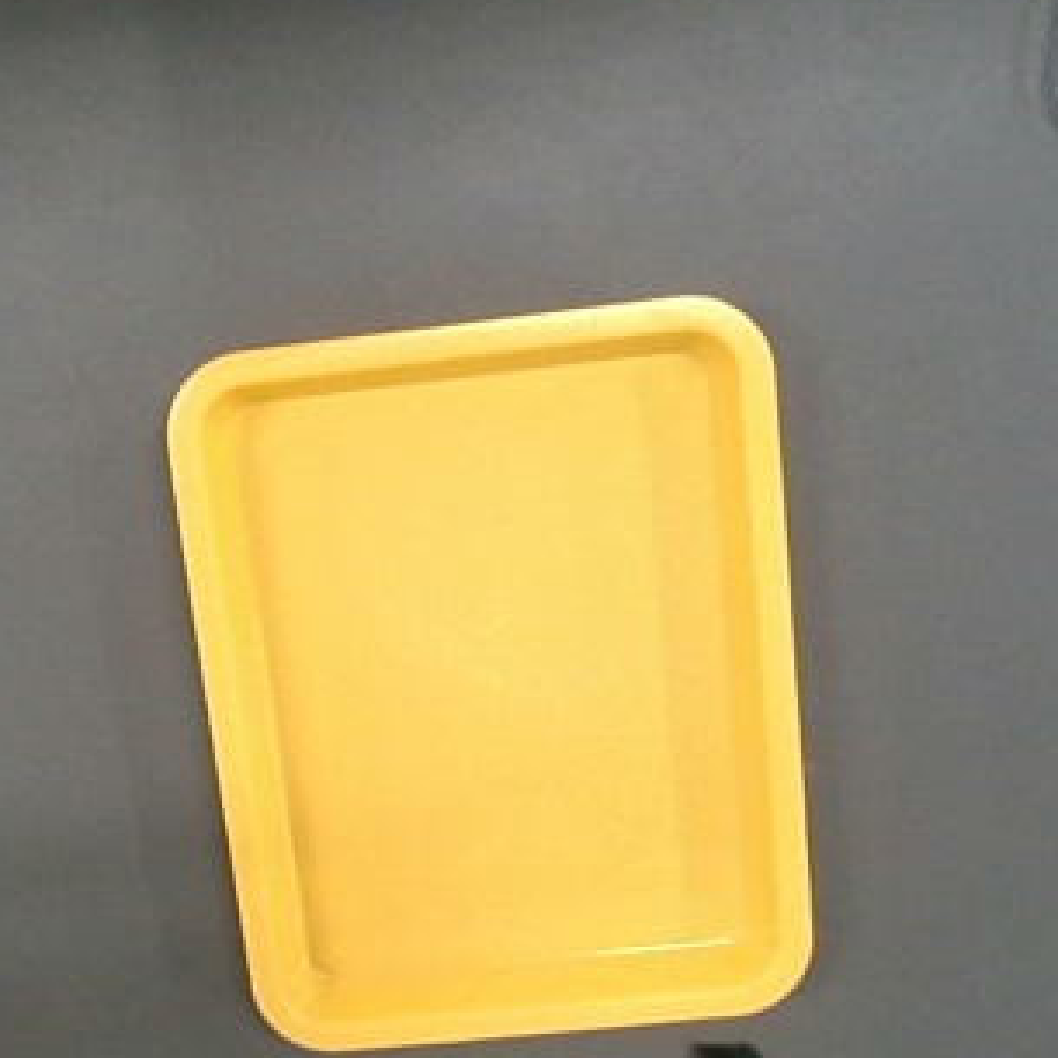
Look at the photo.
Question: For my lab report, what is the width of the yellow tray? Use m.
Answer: 0.266

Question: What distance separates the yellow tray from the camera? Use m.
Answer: 0.620

